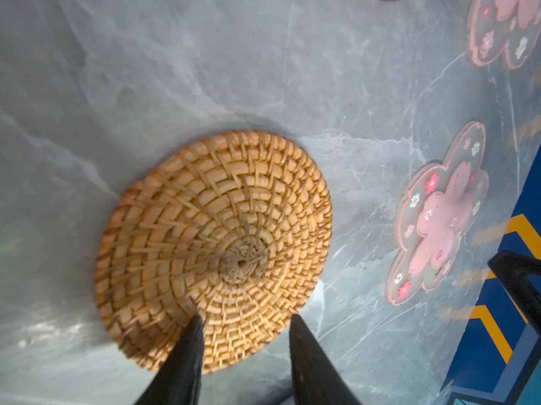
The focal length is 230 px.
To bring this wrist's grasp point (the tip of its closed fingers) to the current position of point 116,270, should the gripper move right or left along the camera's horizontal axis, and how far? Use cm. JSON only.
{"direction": "left", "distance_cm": 4.3}

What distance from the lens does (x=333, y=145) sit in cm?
11.8

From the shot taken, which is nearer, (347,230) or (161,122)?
(161,122)

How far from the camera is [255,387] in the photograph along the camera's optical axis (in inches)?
5.59

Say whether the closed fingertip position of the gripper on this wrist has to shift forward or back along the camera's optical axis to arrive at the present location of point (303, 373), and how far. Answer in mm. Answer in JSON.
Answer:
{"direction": "back", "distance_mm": 21}

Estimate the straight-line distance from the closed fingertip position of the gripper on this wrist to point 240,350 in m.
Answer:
0.027

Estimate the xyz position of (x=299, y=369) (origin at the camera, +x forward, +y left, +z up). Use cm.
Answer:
(8.1, -0.9, -5.4)

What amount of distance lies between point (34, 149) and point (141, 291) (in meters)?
0.052

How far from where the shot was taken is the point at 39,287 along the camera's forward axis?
6.4cm

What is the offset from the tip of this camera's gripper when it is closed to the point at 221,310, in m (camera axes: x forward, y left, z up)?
(0.004, 0.012, 0.004)

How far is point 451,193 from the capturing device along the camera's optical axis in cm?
21.5

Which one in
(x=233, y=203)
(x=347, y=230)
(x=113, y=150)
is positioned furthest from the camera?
(x=347, y=230)

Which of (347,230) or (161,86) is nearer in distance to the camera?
(161,86)

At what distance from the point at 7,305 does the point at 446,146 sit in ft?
0.824

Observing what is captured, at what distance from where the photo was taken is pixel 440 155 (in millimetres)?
182

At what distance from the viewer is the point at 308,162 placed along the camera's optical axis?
0.348 feet

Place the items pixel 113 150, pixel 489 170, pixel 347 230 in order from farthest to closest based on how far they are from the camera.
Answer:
1. pixel 489 170
2. pixel 347 230
3. pixel 113 150

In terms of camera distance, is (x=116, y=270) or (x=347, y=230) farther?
(x=347, y=230)

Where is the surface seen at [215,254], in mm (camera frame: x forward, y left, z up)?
(90, 23, -20)

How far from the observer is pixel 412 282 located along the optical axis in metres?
0.227

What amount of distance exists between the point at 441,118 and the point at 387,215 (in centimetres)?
7.1

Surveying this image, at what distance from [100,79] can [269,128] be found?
0.193 feet

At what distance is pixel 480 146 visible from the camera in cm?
21.8

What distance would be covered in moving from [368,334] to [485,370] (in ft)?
1.395

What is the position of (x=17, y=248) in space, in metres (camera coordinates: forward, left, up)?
(0.058, 0.072, -0.012)

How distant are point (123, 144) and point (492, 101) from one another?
0.269 metres

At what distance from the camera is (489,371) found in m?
0.452
